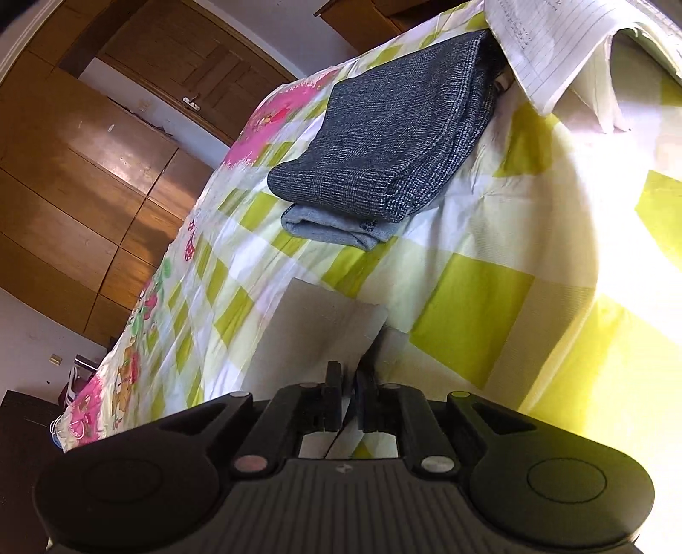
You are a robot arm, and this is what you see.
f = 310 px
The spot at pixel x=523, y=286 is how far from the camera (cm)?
The depth is 12.8 centimeters.
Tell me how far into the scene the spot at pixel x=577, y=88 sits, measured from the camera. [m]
Roughly 0.131 meters.
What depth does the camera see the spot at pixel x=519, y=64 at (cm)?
It's about 12.7 centimeters away.
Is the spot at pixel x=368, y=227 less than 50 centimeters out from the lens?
yes
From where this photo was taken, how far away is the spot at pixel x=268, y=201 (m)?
0.414 meters, roughly.
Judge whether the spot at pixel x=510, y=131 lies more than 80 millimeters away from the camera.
yes
